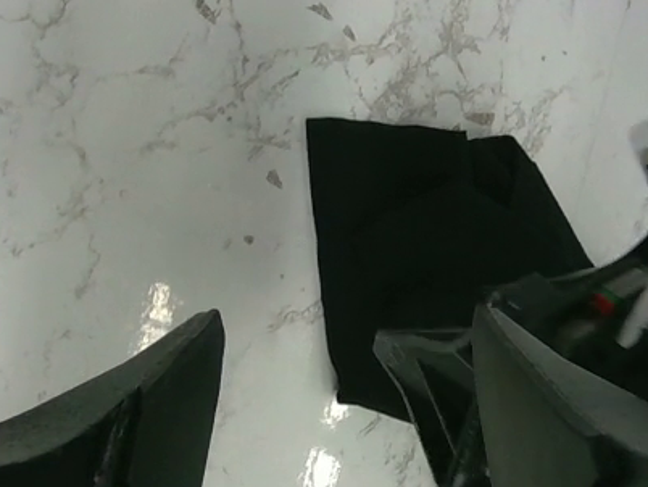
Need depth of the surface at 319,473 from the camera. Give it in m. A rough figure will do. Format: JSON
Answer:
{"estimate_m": 0.36}
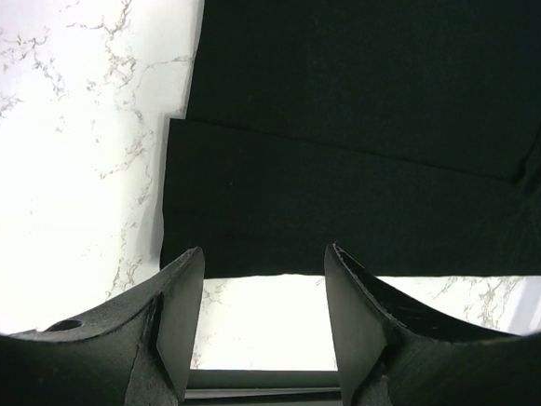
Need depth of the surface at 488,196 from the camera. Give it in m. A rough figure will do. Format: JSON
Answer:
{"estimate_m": 0.42}
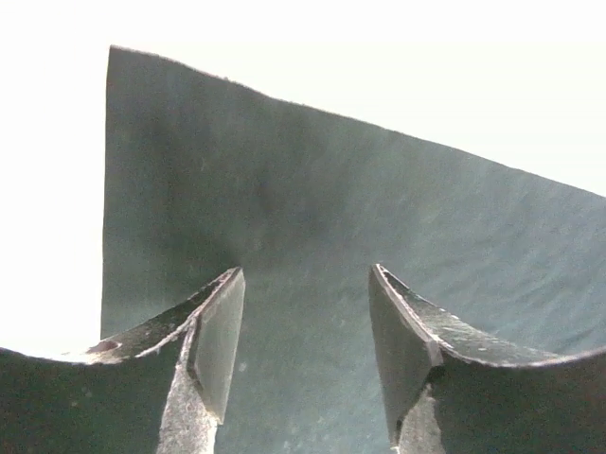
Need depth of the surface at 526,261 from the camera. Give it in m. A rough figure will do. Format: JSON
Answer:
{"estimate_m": 0.21}
